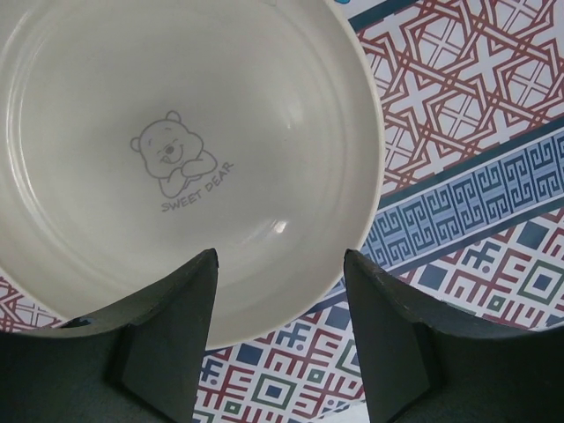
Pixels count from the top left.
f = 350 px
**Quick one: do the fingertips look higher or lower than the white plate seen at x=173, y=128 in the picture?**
lower

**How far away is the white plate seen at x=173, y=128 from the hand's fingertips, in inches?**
roughly 3 inches

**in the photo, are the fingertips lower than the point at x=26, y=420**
no

